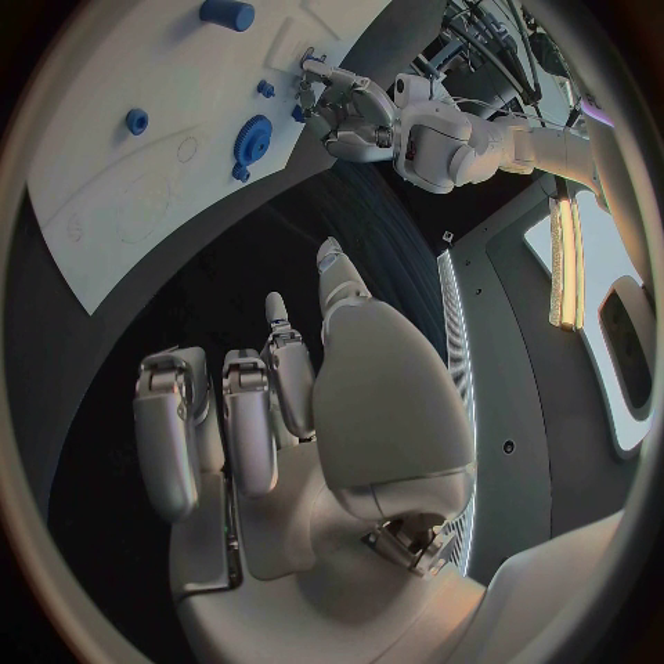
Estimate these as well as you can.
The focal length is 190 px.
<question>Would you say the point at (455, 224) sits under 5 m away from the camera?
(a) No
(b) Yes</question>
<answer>b</answer>
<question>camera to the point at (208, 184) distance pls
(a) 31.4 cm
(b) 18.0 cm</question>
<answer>b</answer>
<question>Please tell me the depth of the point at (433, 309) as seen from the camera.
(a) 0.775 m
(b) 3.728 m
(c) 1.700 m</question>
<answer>c</answer>
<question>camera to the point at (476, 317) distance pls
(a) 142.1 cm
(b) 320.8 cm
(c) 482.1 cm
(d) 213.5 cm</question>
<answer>a</answer>
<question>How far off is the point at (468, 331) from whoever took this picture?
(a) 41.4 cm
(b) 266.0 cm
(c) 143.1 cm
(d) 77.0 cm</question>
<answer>c</answer>
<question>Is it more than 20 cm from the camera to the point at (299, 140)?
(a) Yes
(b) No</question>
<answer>a</answer>
